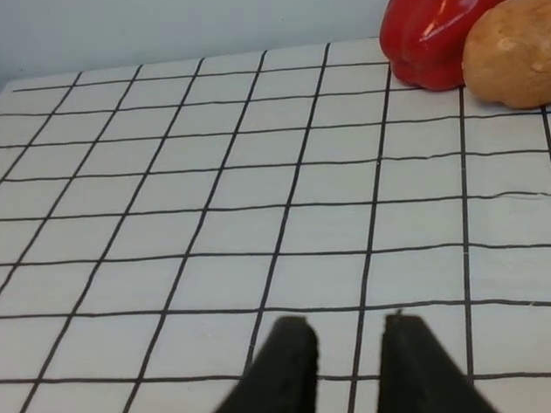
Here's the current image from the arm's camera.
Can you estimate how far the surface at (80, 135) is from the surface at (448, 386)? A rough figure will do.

approx. 46 centimetres

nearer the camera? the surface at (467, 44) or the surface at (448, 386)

the surface at (448, 386)

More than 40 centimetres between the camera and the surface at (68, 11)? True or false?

true

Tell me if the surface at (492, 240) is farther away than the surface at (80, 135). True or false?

false

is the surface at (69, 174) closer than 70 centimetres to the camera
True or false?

true

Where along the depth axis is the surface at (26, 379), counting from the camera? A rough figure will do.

approx. 36 centimetres

